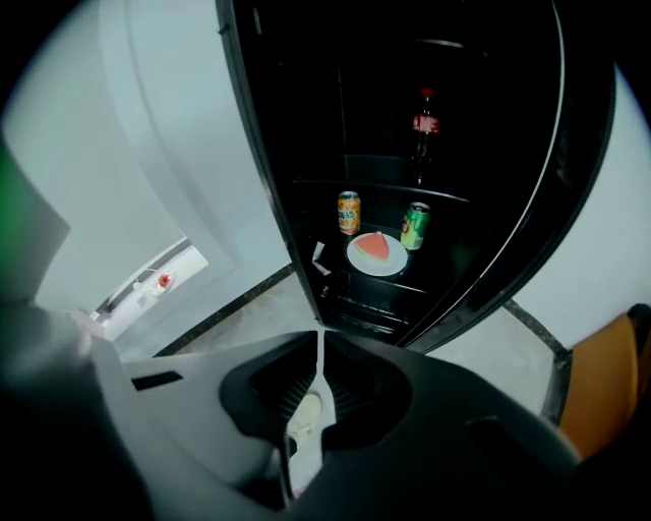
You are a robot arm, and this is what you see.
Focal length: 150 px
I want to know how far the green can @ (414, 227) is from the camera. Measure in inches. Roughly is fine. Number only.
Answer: 14
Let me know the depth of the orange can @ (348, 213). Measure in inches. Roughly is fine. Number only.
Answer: 16
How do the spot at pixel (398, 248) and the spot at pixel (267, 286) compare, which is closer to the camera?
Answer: spot at pixel (398, 248)
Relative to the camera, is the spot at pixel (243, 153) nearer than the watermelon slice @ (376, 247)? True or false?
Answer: False
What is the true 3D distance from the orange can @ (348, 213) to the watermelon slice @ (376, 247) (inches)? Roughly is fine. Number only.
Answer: 5
